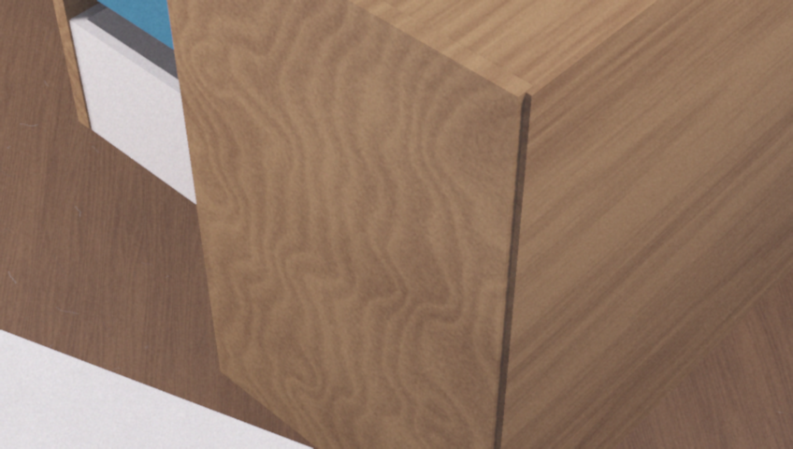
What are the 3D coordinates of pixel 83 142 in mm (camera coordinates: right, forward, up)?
(-268, 1214, 70)

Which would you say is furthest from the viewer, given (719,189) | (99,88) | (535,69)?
(99,88)

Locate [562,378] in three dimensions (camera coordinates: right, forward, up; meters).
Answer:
(0.098, 0.841, -0.091)

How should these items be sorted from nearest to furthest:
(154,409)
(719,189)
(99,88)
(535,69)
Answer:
(535,69), (154,409), (719,189), (99,88)

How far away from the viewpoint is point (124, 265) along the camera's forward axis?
3.655 ft

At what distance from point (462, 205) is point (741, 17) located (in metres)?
0.197

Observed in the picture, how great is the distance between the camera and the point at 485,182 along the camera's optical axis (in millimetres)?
681

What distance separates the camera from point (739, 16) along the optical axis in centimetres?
76.7

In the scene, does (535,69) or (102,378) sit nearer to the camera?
(535,69)

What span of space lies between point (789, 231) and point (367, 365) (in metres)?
0.368

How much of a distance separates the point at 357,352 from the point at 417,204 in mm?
167

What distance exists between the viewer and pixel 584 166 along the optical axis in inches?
28.02

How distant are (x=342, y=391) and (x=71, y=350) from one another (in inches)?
9.84

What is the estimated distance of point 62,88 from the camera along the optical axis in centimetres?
126.4

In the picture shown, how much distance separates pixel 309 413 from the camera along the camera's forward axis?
0.970 meters

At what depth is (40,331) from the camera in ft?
3.499

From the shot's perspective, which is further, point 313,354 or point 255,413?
point 255,413

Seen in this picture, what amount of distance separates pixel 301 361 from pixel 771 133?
1.108 feet

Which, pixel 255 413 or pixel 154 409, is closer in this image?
pixel 154 409

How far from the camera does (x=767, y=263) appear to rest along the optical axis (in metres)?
1.049

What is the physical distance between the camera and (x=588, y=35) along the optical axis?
660 millimetres

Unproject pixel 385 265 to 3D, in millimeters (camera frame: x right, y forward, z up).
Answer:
(-6, 789, -23)

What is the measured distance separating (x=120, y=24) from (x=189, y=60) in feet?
0.555
